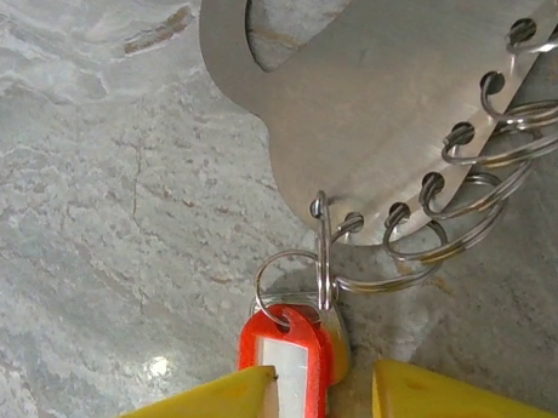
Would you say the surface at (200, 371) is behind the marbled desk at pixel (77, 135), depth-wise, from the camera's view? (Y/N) N
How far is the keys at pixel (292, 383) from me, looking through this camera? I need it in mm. 103 millimeters
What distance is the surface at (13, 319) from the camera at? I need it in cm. 15.8 centimeters
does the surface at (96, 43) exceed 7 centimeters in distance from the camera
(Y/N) Y
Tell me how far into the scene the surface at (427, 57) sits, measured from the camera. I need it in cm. 9.0 centimeters
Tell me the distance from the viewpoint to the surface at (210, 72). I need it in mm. 117 millimeters
